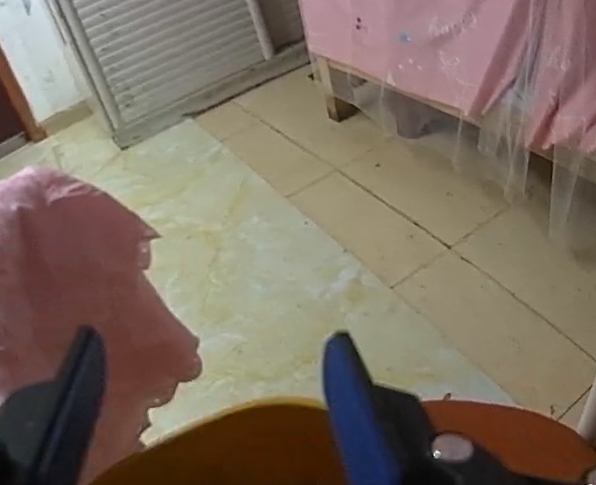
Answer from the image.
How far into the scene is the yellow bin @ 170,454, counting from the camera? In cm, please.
About 30.1 cm.
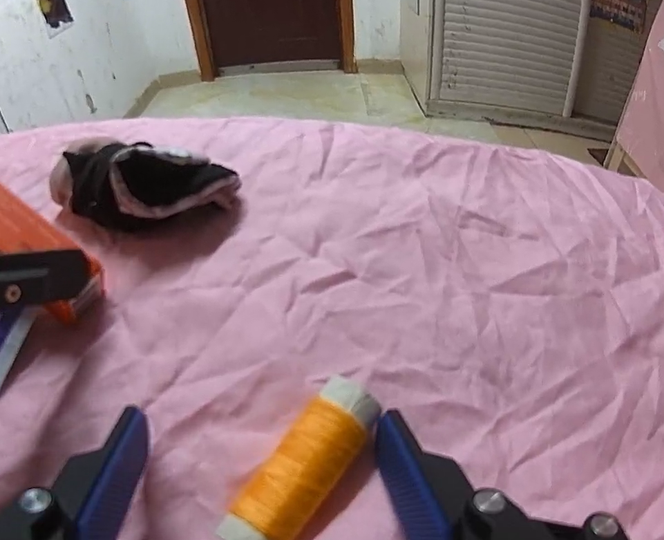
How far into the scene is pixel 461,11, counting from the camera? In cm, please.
About 151.4 cm.
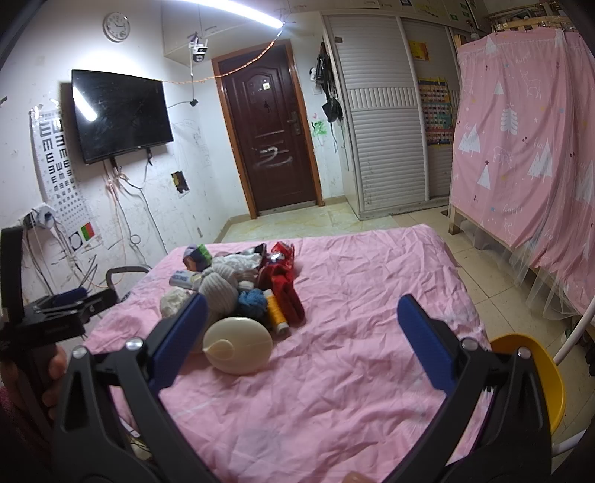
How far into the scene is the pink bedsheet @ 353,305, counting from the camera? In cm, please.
About 26.4 cm.
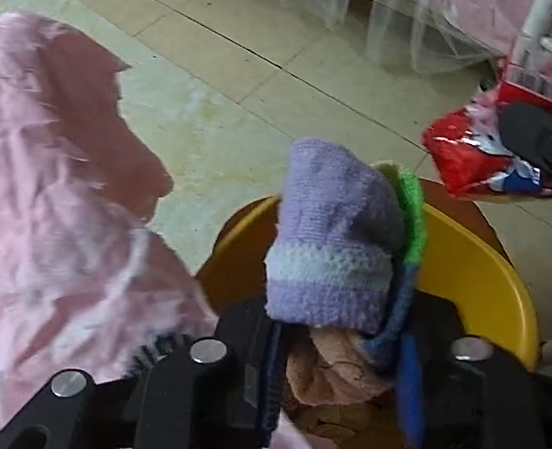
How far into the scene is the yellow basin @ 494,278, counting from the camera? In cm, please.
About 30.6 cm.
